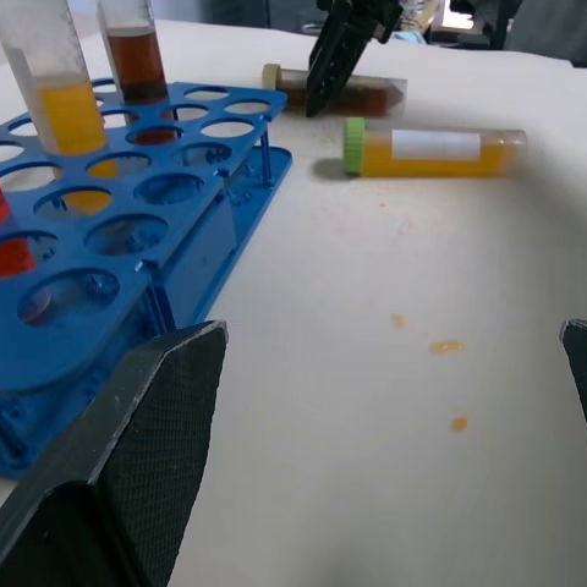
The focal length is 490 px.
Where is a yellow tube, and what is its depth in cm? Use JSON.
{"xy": [389, 152], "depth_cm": 30.7}
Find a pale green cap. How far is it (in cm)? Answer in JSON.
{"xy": [354, 125], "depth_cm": 30.2}
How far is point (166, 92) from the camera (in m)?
0.295
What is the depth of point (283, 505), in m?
0.142
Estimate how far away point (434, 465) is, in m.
0.155
